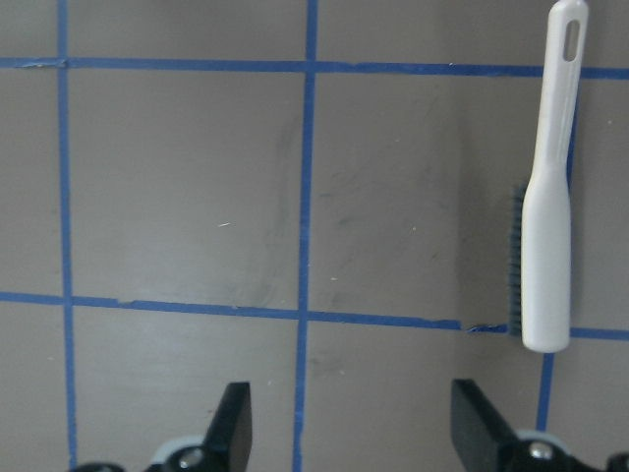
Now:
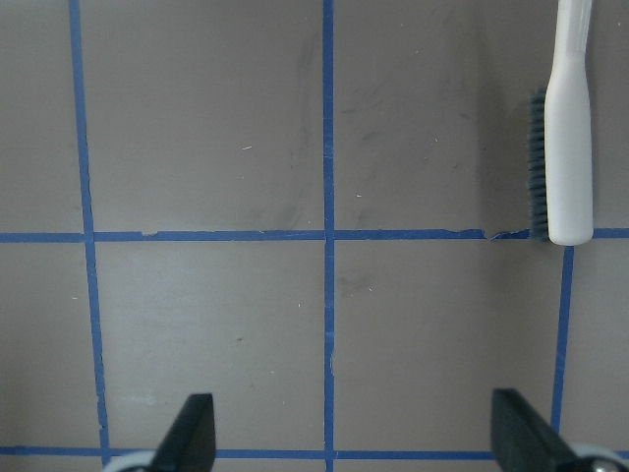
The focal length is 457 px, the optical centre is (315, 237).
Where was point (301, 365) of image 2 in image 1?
[268, 441]
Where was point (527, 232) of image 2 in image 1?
[505, 327]
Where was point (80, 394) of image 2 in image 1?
[52, 451]
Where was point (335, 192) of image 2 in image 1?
[310, 273]
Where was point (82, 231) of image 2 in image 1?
[60, 294]
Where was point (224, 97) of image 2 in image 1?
[204, 174]
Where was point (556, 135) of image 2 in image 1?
[533, 240]
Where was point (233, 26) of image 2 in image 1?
[216, 105]
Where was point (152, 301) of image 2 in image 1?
[125, 367]
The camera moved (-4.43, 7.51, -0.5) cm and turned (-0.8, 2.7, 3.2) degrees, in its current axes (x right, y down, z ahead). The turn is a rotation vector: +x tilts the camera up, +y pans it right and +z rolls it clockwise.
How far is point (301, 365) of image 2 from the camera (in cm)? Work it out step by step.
In image 1: (268, 441)
Lens distortion: small
Without the rotation = (268, 441) rotated by (0.8, -2.7, -3.2) degrees = (258, 437)
Parallax in y = 437 − 365 = 72 px
Pixels from centre = 437 − 237 = 200 px
Depth = (focal length × move down − pixels from centre × move ahead) ÷ parallax = (457 × 7.51 − 200 × (-0.5)) ÷ 72 = (3432.07 − (-100)) ÷ 72 = 3532.07 ÷ 72 = 49.1 cm
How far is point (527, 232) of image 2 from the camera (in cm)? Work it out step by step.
In image 1: (505, 327)
Lens distortion: small
Without the rotation = (505, 327) rotated by (0.8, -2.7, -3.2) degrees = (484, 309)
Parallax in y = 309 − 232 = 77 px
Pixels from centre = 309 − 237 = 72 px
Depth = (focal length × move down − pixels from centre × move ahead) ÷ parallax = (457 × 7.51 − 72 × (-0.5)) ÷ 77 = (3432.07 − (-36)) ÷ 77 = 3468.07 ÷ 77 = 45.0 cm
